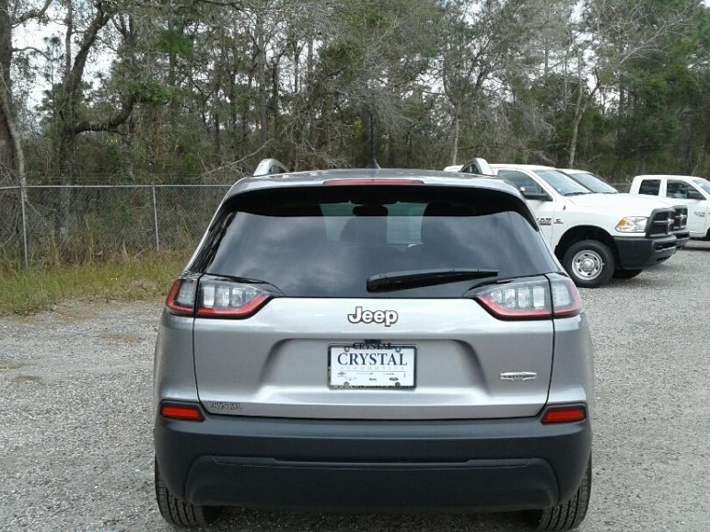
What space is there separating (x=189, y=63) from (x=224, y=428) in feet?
73.3

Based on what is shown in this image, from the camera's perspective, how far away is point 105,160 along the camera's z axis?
818 inches

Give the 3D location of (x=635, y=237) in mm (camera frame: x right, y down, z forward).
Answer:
(4544, -453, 12289)

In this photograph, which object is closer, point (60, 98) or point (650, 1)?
point (60, 98)

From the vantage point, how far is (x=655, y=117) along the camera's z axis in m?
44.4

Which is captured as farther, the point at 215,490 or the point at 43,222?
the point at 43,222

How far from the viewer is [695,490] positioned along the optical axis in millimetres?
4100

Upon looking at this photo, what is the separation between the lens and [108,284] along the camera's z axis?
11396 millimetres

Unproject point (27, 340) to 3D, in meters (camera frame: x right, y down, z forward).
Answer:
(-3.50, 0.79, 8.17)

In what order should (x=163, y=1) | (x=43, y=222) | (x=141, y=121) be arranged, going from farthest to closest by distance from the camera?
(x=141, y=121)
(x=163, y=1)
(x=43, y=222)

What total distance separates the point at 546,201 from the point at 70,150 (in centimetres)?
1160

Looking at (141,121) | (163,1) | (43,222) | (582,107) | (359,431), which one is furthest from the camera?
(582,107)

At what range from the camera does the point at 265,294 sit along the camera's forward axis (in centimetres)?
296

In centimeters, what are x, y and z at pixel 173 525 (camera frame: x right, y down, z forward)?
(-85, 122, 357)

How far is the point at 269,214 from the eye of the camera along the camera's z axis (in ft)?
10.6

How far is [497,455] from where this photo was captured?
2.85 meters

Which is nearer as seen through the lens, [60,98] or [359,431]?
[359,431]

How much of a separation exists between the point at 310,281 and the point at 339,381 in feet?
1.34

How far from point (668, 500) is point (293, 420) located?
227cm

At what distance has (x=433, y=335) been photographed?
2885mm

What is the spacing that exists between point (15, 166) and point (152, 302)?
751cm

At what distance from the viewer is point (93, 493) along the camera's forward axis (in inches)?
160

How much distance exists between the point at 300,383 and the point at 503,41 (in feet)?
106
